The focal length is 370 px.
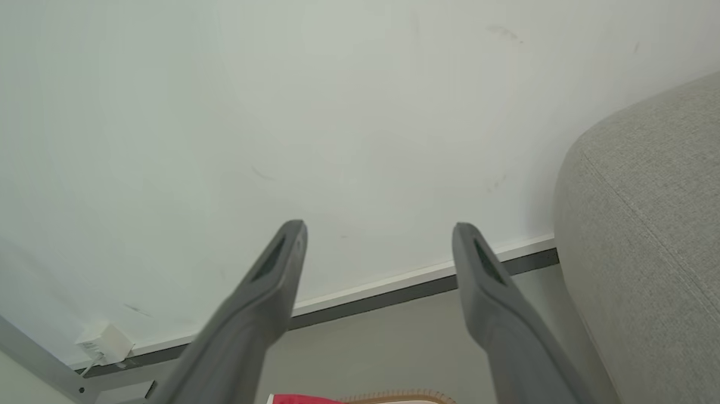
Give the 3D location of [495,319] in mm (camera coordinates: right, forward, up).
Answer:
(28, 75, -25)

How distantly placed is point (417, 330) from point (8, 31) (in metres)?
0.811

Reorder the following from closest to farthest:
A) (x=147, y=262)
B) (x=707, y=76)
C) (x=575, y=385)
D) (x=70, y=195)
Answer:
(x=575, y=385)
(x=707, y=76)
(x=70, y=195)
(x=147, y=262)

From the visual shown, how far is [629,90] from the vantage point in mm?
492

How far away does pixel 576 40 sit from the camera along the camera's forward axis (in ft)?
1.529

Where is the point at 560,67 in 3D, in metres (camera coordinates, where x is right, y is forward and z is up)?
(0.274, 0.488, 0.186)

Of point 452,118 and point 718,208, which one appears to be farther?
point 452,118

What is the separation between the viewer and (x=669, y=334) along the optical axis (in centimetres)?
22.4

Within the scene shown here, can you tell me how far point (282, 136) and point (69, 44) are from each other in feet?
1.074

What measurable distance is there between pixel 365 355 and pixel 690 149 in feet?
1.972

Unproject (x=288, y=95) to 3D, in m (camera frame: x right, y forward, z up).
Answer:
(-0.106, 0.552, 0.157)

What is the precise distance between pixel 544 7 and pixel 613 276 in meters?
0.349

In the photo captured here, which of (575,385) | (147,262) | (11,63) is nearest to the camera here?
(575,385)

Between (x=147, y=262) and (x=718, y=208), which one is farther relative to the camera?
(x=147, y=262)

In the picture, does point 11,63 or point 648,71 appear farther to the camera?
point 11,63

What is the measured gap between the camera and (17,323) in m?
0.947

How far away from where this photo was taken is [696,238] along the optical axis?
0.230 metres

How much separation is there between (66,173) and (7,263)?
1.166 ft

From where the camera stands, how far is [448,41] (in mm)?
487

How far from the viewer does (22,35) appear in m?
0.543

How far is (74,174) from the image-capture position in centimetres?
67.3

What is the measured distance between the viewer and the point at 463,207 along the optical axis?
0.628 m

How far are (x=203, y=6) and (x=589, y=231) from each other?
54.0 cm
